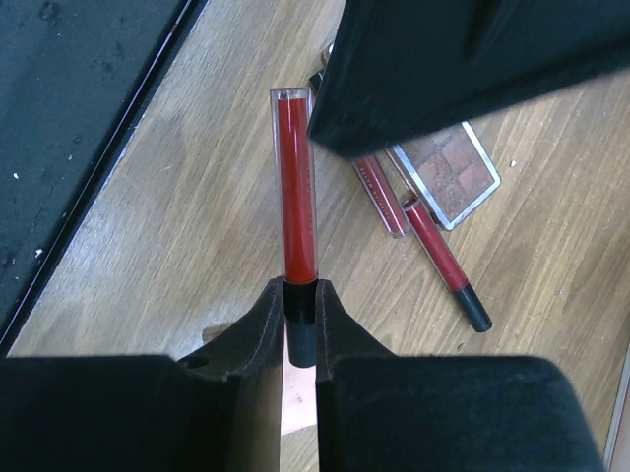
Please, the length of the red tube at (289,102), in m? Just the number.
0.065
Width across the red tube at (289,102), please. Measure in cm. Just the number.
1.1
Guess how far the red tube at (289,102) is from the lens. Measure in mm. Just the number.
116
